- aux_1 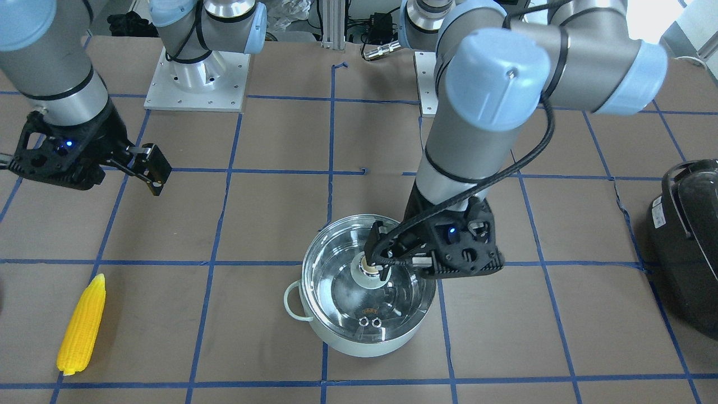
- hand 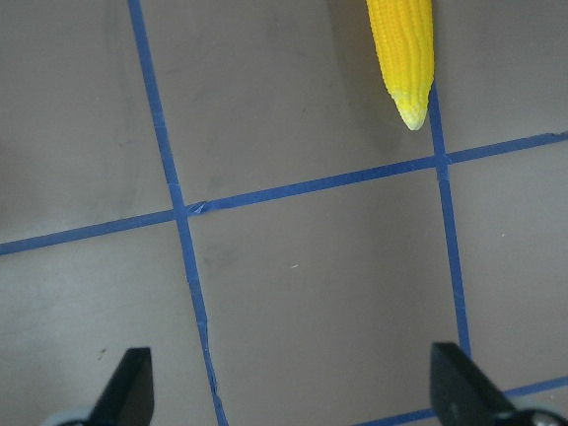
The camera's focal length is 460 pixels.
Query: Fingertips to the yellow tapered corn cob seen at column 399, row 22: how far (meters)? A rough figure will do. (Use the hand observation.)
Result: 0.29 m.
